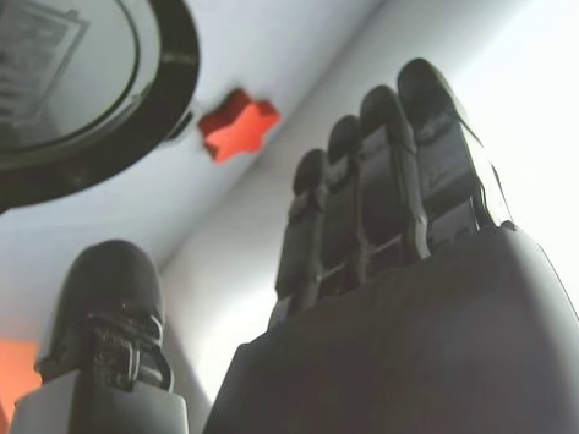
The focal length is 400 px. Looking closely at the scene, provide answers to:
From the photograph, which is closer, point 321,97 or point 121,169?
point 121,169

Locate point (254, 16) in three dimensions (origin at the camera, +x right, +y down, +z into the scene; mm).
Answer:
(-19, -110, 222)

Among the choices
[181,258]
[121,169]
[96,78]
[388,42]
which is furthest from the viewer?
[181,258]

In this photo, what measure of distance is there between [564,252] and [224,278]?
0.966ft

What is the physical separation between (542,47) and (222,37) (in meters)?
0.191

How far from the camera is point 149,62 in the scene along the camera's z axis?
8.05 inches

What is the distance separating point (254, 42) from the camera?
23.8 centimetres

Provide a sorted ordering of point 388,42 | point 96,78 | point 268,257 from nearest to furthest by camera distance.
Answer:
point 96,78
point 388,42
point 268,257

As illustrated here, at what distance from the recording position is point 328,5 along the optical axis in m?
0.245

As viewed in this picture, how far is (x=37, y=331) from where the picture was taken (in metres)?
0.412

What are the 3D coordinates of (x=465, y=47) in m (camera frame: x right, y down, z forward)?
(0.114, -0.110, 0.252)

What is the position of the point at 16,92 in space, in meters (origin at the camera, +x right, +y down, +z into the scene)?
(-0.121, -0.056, 0.183)

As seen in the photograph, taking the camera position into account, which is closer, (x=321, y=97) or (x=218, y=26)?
(x=218, y=26)

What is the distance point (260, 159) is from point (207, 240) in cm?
10.8

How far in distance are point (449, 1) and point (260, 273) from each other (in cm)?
26.6

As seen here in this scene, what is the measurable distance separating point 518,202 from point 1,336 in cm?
45.9

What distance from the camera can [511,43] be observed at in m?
0.241

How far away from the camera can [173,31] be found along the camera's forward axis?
0.187 metres

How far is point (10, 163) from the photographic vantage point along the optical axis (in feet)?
0.693

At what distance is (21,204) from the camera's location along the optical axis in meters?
0.216

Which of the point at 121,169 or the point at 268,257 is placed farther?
the point at 268,257

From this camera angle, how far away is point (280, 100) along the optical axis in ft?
0.982

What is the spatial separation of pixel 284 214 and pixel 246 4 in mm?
177
